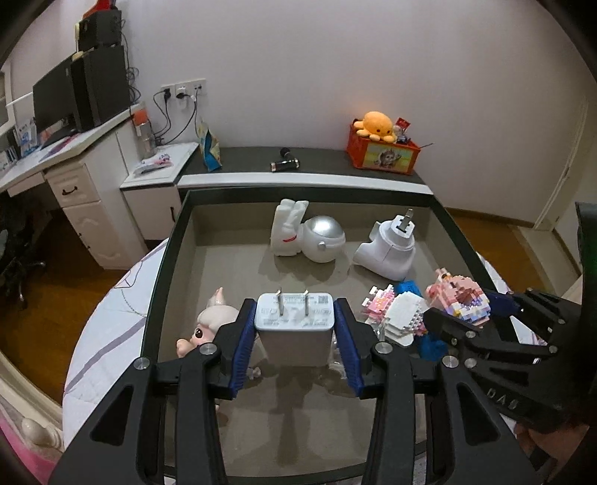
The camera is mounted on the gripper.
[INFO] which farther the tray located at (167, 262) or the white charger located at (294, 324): The tray
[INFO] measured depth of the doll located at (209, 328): 0.130 m
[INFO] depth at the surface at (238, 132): 1.053 m
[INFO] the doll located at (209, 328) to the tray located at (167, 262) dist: 0.062 m
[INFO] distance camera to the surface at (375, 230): 0.215 m
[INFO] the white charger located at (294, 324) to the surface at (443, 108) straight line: 1.460 m
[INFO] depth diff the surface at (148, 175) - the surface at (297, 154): -0.226 m
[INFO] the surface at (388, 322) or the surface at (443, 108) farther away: The surface at (443, 108)
